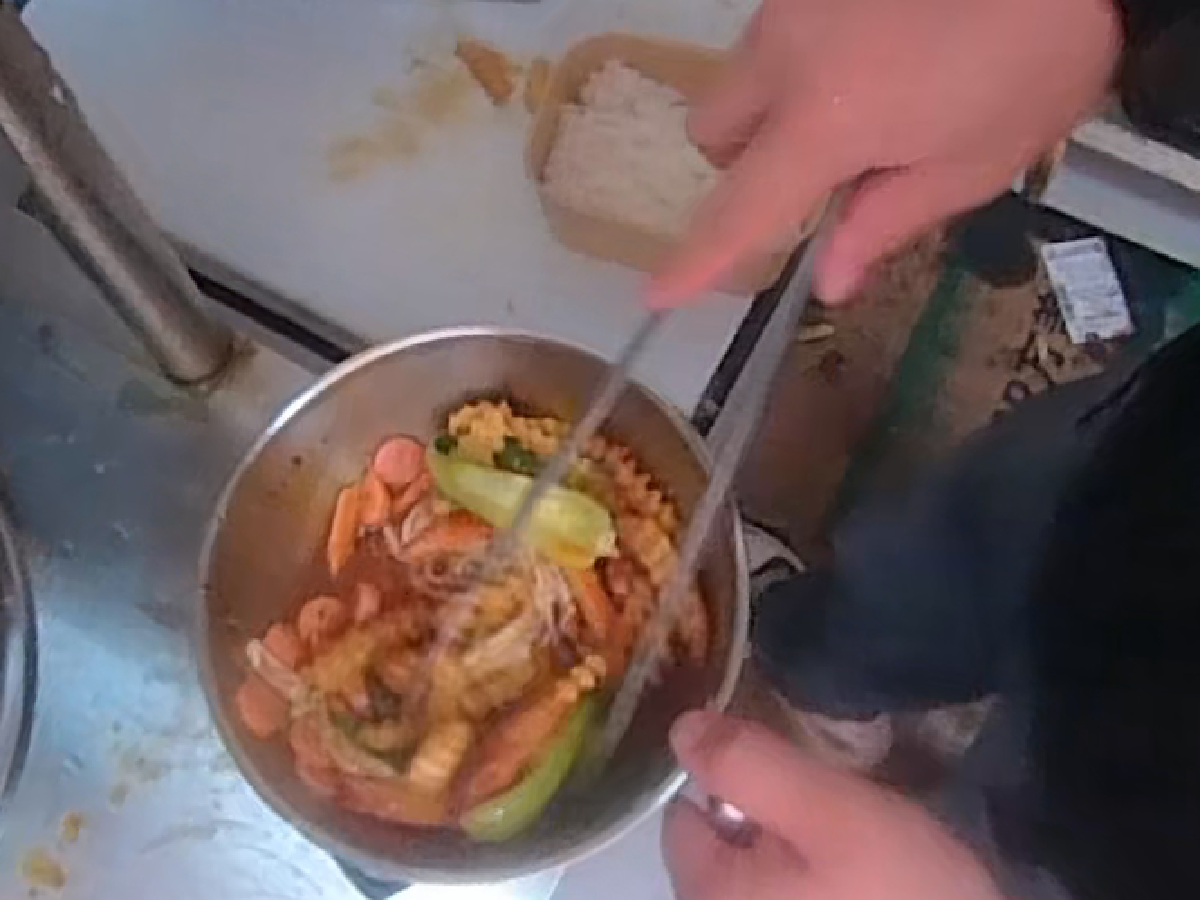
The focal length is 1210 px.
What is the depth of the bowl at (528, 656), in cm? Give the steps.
Edge pixels: (472, 329), (472, 883)
Actual size ≈ 19.6 cm
Size in pixels = 883 − 329 = 554 px
Depth = focal length × actual size ÷ size in pixels = 1210 × 19.6 ÷ 554 = 42.8 cm
